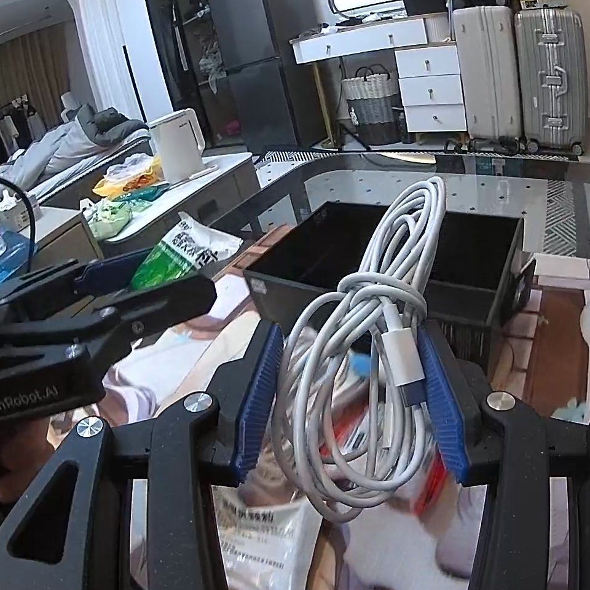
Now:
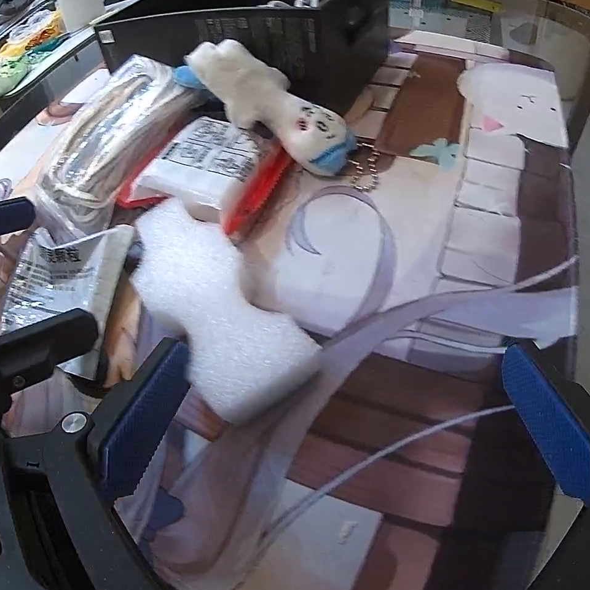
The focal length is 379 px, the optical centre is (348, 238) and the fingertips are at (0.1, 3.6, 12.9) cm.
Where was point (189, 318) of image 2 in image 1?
[396, 583]
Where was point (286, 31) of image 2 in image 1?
[457, 336]
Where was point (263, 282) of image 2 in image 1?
[441, 544]
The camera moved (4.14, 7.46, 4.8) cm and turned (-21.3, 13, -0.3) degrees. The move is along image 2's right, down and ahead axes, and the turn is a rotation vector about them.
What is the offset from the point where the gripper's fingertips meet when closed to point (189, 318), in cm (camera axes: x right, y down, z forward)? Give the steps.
Match in image 1: (396, 583)
Lens distortion: too large to triangulate
Estimated depth ≈ 11.2 cm
Right of the camera ≈ -5.1 cm
Down from the camera ≈ 2.6 cm
From the fingertips = (right, down, depth) - fingertips = (-5.1, 2.6, 11.2) - (0.1, 3.6, 12.9) = (-5.2, -1.0, -1.7) cm
If I closed now, would that point be between the fingertips? no
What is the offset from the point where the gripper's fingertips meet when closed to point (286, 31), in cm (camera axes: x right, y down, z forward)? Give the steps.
Match in image 1: (457, 336)
Lens distortion: too large to triangulate
Estimated depth ≈ 15.4 cm
Right of the camera ≈ -2.9 cm
Down from the camera ≈ -9.5 cm
From the fingertips = (right, down, depth) - fingertips = (-2.9, -9.5, 15.4) - (0.1, 3.6, 12.9) = (-3.0, -13.1, 2.5) cm
If I closed now, would that point be between the fingertips? no
